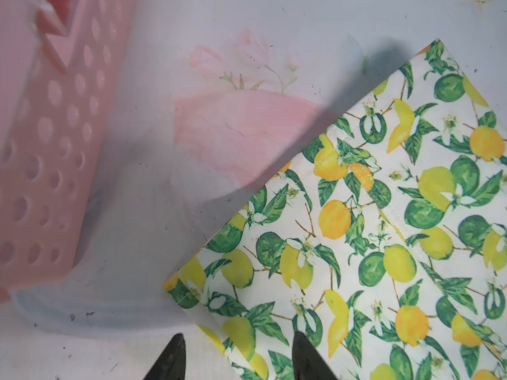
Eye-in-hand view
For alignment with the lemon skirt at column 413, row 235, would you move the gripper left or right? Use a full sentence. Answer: With respect to the fingers, the lemon skirt at column 413, row 235 is located on the right.
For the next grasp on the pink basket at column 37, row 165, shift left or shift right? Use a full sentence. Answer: Relative to the gripper, the pink basket at column 37, row 165 is on the left.
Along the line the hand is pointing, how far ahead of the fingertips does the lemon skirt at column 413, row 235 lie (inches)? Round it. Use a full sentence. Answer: Looking down the gripper's axis, the fingertips are behind the lemon skirt at column 413, row 235 by 3 in.
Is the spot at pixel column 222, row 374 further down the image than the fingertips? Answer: Yes.
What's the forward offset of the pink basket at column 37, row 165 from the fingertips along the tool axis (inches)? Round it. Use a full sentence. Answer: The fingertips would draw level with the pink basket at column 37, row 165 after a forward move of 1 in.
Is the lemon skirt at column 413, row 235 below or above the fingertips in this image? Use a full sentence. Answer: The lemon skirt at column 413, row 235 appears above the fingertips in the image.
